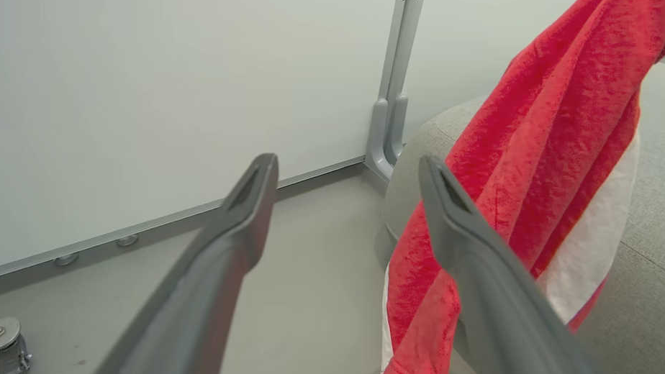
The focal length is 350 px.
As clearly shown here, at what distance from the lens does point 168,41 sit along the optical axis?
485 mm

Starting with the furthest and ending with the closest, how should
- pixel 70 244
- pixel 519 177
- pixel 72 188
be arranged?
pixel 70 244, pixel 72 188, pixel 519 177

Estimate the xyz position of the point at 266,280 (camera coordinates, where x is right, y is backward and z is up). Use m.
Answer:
(-0.121, -0.673, -0.172)

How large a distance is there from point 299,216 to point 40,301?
0.481m

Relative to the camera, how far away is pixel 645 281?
356 mm

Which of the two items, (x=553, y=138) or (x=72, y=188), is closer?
(x=553, y=138)

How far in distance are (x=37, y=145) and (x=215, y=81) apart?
260 millimetres

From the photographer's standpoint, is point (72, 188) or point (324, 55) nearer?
point (72, 188)

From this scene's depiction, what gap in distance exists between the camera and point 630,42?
16.8cm

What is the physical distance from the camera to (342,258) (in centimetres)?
73.2

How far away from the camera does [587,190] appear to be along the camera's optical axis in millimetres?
213

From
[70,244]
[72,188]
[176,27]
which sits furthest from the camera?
[70,244]

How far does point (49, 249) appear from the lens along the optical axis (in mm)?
568

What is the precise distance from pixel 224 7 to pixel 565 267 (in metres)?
0.526

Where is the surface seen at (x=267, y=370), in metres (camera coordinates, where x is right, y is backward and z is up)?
(-0.097, -0.553, -0.274)

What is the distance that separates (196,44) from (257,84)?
126 millimetres

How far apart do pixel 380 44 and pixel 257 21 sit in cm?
28.4

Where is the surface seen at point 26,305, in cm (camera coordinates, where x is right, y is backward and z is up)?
(-49.8, -57.9, -19.4)

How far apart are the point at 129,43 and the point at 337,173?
593mm

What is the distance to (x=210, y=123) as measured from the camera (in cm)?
60.0

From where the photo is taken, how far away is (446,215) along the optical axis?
3.28 inches

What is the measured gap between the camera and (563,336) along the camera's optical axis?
0.060 metres
